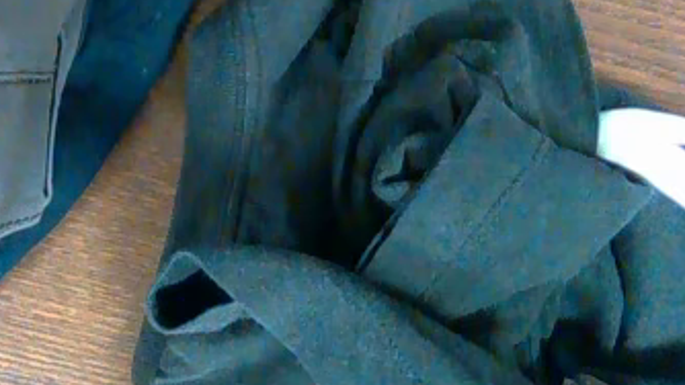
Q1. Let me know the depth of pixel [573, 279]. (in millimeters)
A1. ~232 mm

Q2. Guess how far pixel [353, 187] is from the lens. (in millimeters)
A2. ~207 mm

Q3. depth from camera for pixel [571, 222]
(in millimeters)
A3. ~200 mm

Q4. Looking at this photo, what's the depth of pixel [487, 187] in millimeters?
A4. ~191 mm

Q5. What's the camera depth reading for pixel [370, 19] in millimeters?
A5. ~205 mm

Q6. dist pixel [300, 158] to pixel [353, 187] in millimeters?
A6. ~23 mm

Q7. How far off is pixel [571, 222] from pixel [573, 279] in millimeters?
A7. ~39 mm

